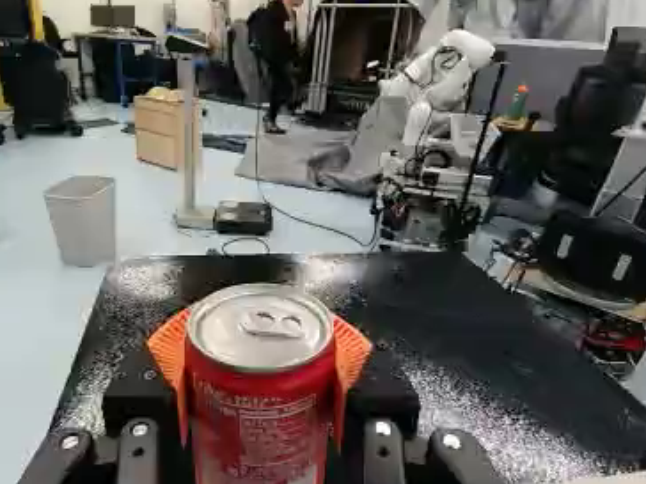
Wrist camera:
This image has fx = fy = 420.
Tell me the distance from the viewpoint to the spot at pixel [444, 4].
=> ~334.2cm
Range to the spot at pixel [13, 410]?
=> ~114.5cm
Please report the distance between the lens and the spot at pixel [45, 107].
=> ~408.8cm
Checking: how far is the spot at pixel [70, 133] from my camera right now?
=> ~440.7cm
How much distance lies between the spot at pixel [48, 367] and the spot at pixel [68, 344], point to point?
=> ~12.9cm
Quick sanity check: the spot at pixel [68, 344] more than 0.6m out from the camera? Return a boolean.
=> True
